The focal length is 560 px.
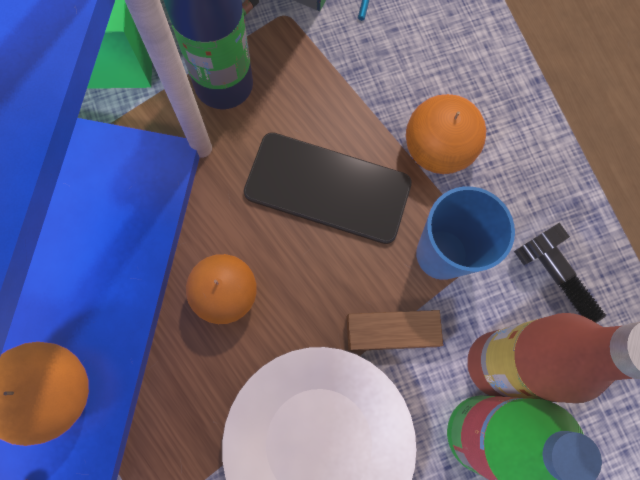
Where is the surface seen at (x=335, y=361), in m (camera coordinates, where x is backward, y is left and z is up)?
(-0.493, -0.014, -0.107)

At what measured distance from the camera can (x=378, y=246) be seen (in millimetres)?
537

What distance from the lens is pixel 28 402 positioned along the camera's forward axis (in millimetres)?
406

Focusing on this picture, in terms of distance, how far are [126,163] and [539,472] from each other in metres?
0.42

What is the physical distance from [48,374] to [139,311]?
96mm

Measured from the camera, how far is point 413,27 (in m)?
0.60

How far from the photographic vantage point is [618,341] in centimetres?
29.9

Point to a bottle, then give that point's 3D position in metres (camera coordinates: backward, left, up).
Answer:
[555, 359], at (-0.356, -0.149, -0.076)

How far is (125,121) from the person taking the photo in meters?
0.56

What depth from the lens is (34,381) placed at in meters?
0.41

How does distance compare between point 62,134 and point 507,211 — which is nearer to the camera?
point 62,134

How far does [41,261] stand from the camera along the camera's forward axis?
0.50 metres

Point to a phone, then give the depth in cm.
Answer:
[328, 188], 54.0 cm

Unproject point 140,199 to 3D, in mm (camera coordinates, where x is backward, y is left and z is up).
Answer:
(-520, 166, 37)

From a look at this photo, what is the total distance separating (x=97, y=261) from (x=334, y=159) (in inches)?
9.40

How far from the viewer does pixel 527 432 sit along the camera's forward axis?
36.5cm

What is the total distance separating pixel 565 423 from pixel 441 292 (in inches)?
7.15

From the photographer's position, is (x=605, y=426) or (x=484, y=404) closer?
(x=484, y=404)

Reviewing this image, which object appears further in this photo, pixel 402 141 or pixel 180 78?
pixel 402 141
